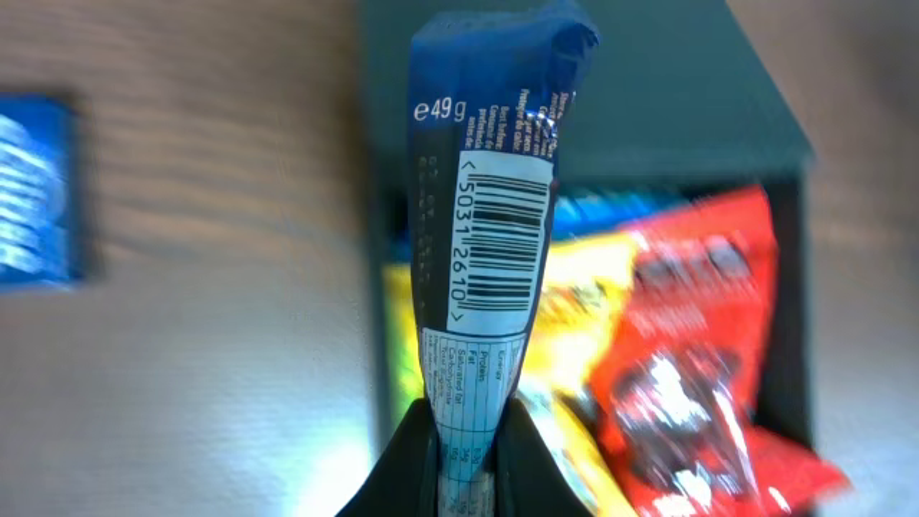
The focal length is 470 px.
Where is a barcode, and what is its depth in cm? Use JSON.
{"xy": [503, 180], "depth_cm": 7.7}
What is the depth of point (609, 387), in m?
0.220
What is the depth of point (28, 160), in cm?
18.5
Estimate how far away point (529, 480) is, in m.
0.062
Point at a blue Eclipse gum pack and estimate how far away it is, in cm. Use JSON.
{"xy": [36, 119], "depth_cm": 18.7}
